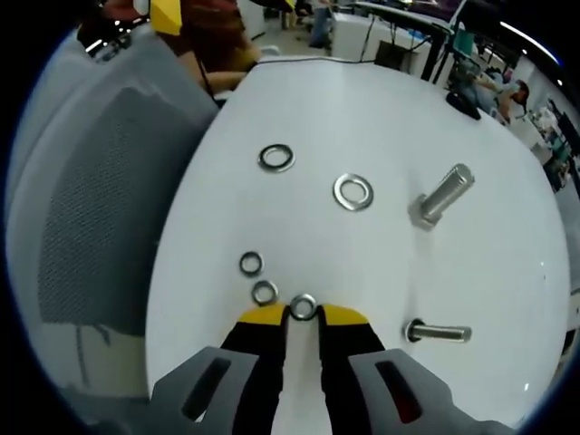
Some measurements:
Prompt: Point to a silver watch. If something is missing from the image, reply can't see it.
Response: can't see it

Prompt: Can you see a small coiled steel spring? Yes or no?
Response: No

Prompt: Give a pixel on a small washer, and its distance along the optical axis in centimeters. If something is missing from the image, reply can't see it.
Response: 304,305, 12.4 centimetres

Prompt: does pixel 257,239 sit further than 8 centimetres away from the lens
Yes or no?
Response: Yes

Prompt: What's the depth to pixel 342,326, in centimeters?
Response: 8.1 centimetres

